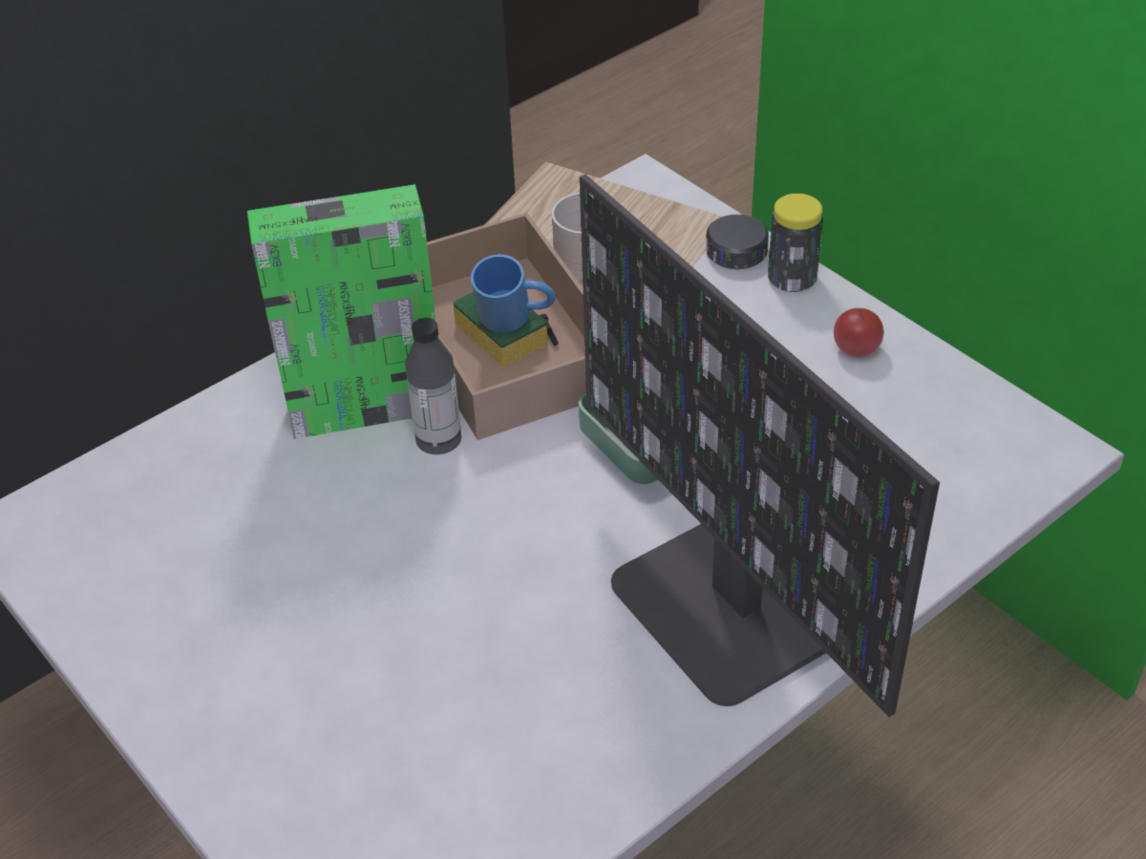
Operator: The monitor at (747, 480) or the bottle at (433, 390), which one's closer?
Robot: monitor
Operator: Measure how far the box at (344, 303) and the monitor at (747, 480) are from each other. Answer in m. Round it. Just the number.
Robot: 0.5
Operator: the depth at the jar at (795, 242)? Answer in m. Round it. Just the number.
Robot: 2.1
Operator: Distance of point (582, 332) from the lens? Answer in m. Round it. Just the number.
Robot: 2.1
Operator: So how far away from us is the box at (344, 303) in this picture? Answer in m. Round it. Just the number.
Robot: 1.8
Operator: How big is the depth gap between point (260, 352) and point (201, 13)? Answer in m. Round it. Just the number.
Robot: 0.4
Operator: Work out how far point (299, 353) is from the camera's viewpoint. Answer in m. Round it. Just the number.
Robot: 1.9
